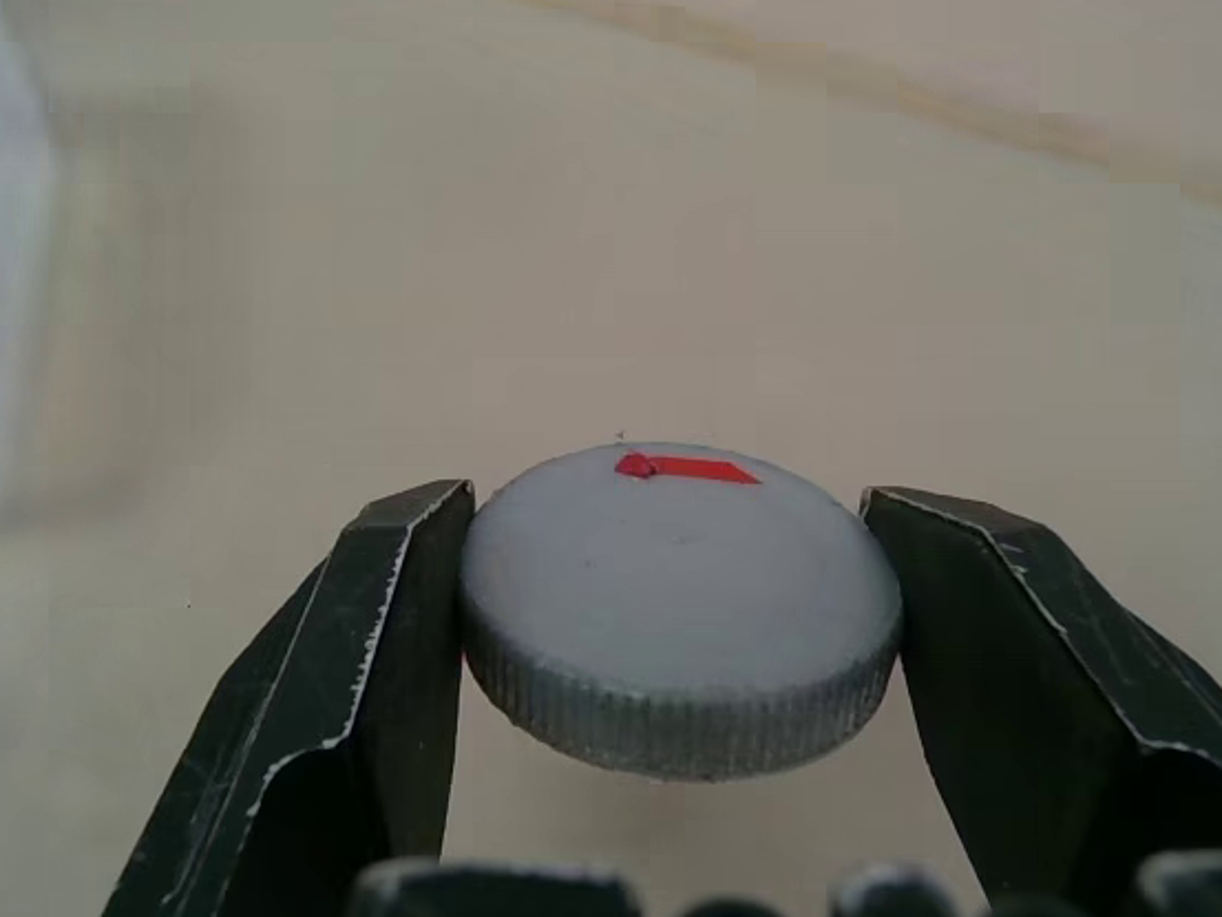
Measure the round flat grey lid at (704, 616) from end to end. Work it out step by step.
True span ≈ 4.2 cm
Edge pixels: (462, 576), (898, 649)
Apparent span = √((898 - 462)² + (649 - 576)²) = 442 px
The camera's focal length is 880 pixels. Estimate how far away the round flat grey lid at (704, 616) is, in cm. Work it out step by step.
Depth = focal length · true span / apparent span = 880 · 4.2 / 442 = 8.4 cm
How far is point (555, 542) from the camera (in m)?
0.090
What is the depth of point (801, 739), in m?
0.074
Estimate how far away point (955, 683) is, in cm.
7.8
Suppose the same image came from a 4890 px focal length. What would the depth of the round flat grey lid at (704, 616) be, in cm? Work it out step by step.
Depth = focal length · true span / apparent span = 4890 · 4.2 / 442 = 46.5 cm
